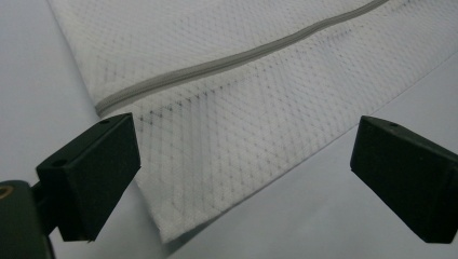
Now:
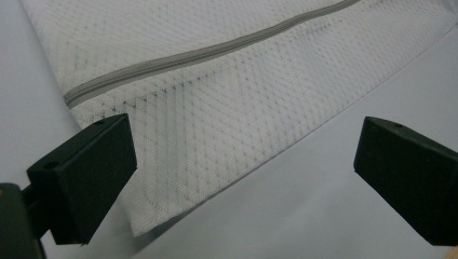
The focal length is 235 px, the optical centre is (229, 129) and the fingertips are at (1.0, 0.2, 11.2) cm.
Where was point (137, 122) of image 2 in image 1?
[164, 131]
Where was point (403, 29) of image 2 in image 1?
[429, 32]
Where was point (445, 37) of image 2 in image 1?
out of view
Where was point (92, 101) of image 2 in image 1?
[121, 111]
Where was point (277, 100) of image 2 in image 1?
[299, 108]
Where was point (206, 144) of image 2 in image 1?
[230, 152]
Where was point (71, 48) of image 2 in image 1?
[101, 61]
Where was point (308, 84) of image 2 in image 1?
[330, 91]
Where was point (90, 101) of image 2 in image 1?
[119, 111]
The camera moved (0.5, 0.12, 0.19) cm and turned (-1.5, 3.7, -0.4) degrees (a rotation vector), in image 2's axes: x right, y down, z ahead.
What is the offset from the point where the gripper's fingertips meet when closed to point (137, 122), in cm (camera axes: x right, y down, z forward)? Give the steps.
Same point in image 1: (164, 131)
Lens distortion: small
With the camera's turn undone = (164, 131) rotated by (1.5, -3.7, 0.4) degrees = (147, 124)
Disparity in x = 147 − 137 = 10 px
Pixels from centre = 147 − 229 = -82 px
Depth = (focal length × move right − pixels from centre × move ahead) / disparity = (235 × 0.5 − (-82) × 0.19) / 10 = (117.5 − (-15.58)) / 10 = 133.08 / 10 = 13.3 cm
Right of the camera = (x − centre x) × depth / focal length = (137 − 229) × 13.3 / 235 = -5.2 cm
Down from the camera = (y − centre y) × depth / focal length = (122 − 129) × 13.3 / 235 = -0.4 cm
From the fingertips = (right, down, depth) − fingertips = (-5.2, -0.4, 13.3) − (1.0, 0.2, 11.2) = (-6.2, -0.6, 2.1) cm
Is that point where the fingertips would close? no
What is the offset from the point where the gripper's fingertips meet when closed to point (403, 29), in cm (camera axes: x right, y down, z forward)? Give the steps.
Same point in image 1: (429, 32)
Lens distortion: small
With the camera's turn undone = (429, 32) rotated by (1.5, -3.7, 0.4) degrees = (407, 31)
Disparity in x = 407 − 403 = 4 px, too small to triangulate
Depth ≈ 23.0 cm
Right of the camera ≈ 17.2 cm
Down from the camera ≈ -9.9 cm
From the fingertips = (right, down, depth) − fingertips = (17.2, -9.9, 23.0) − (1.0, 0.2, 11.2) = (16.2, -10.1, 11.8) cm
Is that point where the fingertips would close? no
